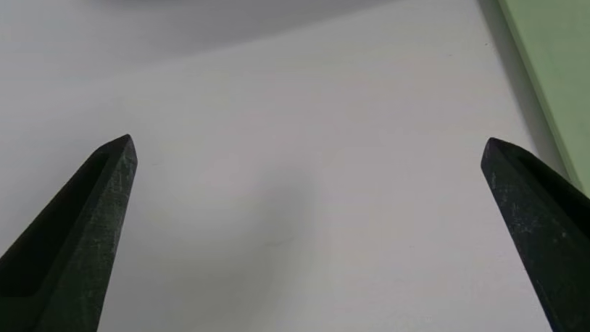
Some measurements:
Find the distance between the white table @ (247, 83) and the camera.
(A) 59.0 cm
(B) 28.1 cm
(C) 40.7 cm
B
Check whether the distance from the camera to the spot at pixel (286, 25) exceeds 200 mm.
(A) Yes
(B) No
A
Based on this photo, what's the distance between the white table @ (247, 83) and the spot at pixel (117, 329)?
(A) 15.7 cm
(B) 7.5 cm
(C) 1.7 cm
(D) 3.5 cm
A
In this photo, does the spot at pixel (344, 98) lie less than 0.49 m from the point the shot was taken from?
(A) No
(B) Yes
B
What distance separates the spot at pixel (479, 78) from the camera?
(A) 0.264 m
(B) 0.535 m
A
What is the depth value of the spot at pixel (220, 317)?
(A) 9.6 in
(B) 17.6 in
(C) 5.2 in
A
